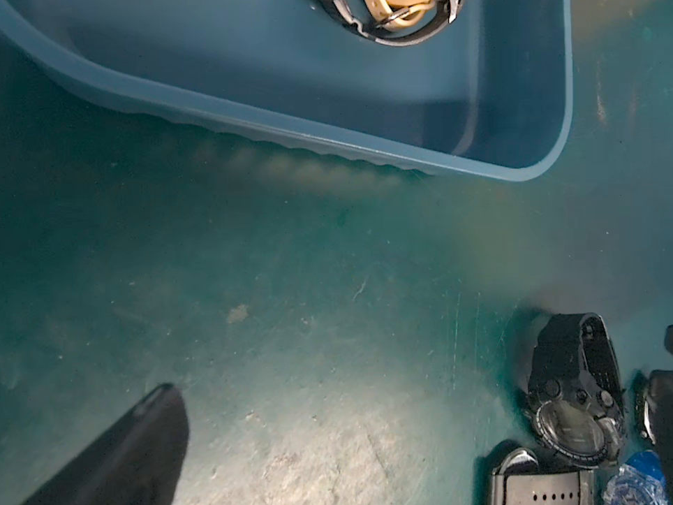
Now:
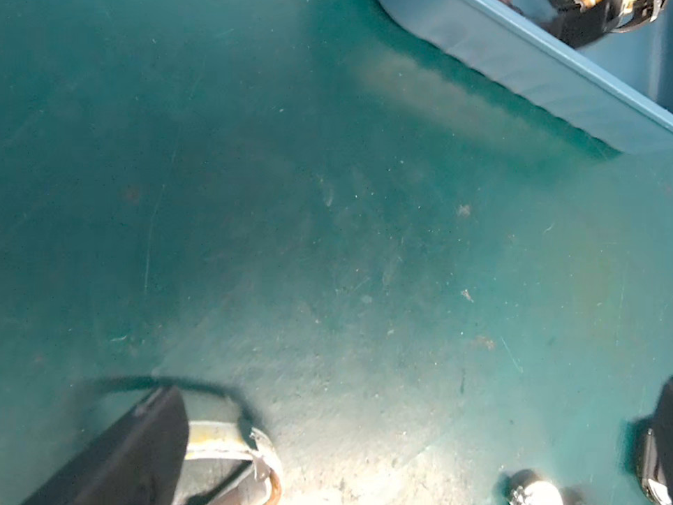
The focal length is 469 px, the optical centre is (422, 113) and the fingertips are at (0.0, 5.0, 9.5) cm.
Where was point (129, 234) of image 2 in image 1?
out of view
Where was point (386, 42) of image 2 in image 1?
[83, 125]
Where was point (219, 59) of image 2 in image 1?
out of view
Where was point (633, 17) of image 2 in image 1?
[434, 15]
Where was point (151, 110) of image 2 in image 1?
out of view
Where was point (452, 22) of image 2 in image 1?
[153, 108]
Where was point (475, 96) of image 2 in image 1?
[239, 157]
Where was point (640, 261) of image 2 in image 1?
[474, 285]
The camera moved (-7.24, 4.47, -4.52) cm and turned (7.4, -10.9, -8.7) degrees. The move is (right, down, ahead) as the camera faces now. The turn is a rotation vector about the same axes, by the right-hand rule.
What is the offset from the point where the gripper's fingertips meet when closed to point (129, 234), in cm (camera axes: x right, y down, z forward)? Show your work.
Match in image 1: out of view, so can't triangulate
Depth by eye ≈ 17.2 cm
Right of the camera ≈ -10.7 cm
Down from the camera ≈ 4.1 cm
From the fingertips = (right, down, depth) − fingertips = (-10.7, 4.1, 17.2) − (0.0, 5.0, 9.5) = (-10.7, -0.9, 7.7) cm
Is that point where the fingertips would close? no
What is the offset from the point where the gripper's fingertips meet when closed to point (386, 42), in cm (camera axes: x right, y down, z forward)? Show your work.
Match in image 1: (83, 125)
Lens distortion: small
Corrected for the turn = (83, 125) rotated by (-7.4, 10.9, 8.7) degrees = (200, 141)
Disparity in x = 200 − 386 = -186 px
Pixels from centre = 200 − 422 = -222 px
Depth = (focal length × move right − pixels from centre × move ahead) ÷ disparity = (469 × (-7.24) − (-222) × (-4.52)) ÷ (-186) = (-3395.56 − 1003.44) ÷ (-186) = -4399 ÷ (-186) = 23.7 cm
Right of the camera ≈ -1.8 cm
Down from the camera ≈ -3.4 cm
From the fingertips = (right, down, depth) − fingertips = (-1.8, -3.4, 23.7) − (0.0, 5.0, 9.5) = (-1.8, -8.4, 14.2) cm
Is that point where the fingertips would close? no
